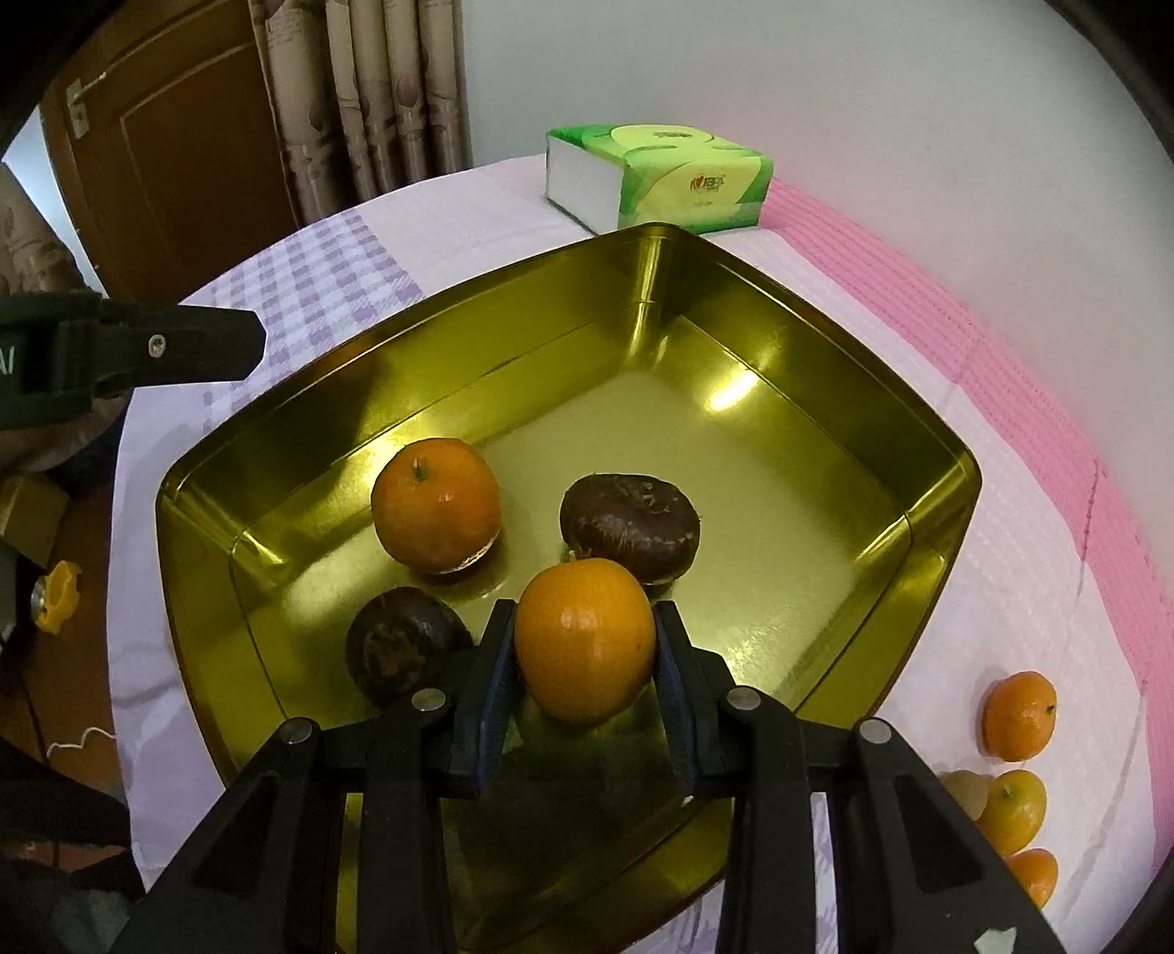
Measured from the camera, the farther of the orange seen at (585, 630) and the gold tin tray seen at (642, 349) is the gold tin tray.
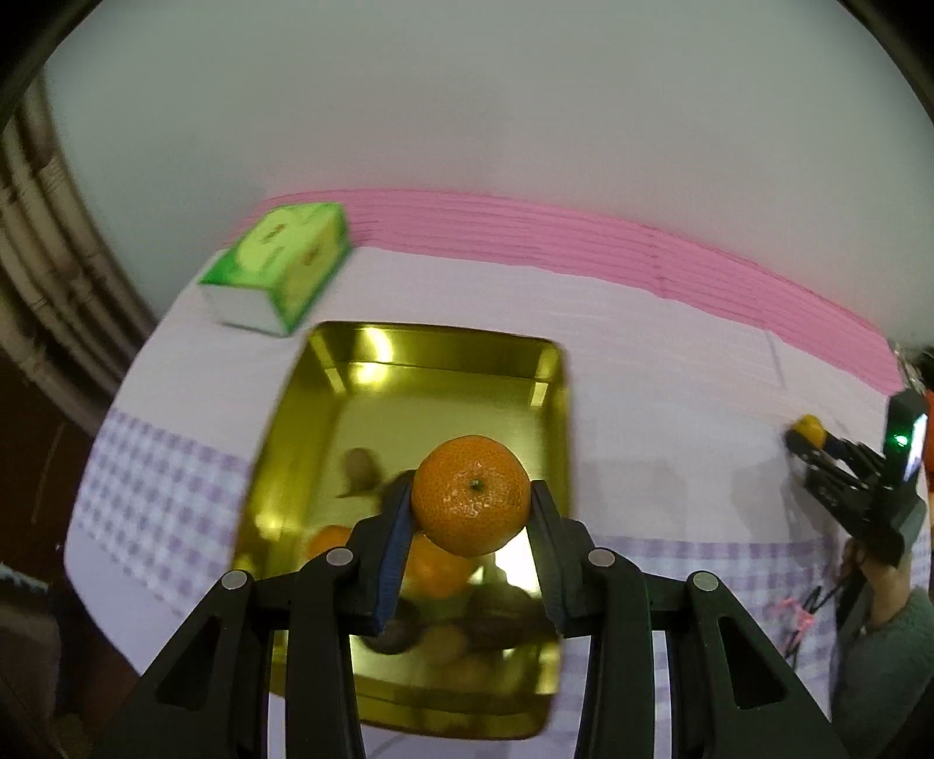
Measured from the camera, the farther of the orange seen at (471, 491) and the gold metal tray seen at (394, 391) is the gold metal tray.
